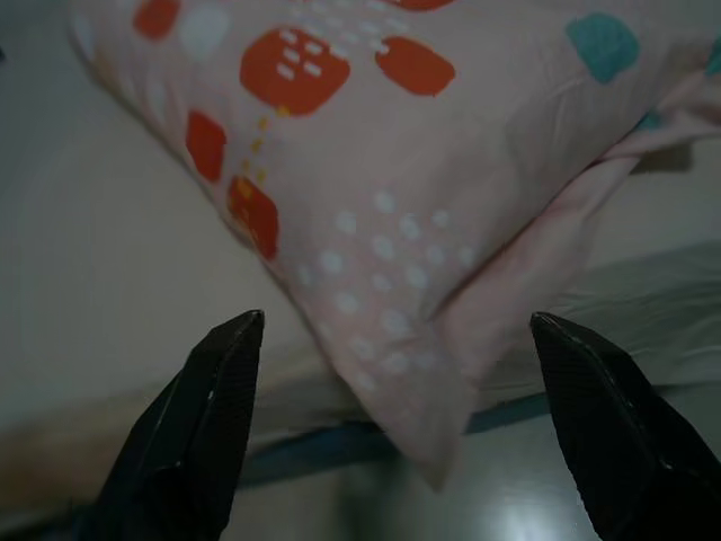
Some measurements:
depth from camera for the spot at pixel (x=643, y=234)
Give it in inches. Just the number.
14.7
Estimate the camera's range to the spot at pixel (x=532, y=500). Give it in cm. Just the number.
65.2
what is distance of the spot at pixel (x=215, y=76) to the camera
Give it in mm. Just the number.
359
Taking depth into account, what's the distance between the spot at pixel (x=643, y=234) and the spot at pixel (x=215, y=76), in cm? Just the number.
36.9
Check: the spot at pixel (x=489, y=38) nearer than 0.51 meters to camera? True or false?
true
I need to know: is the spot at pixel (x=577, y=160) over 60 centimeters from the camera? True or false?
false
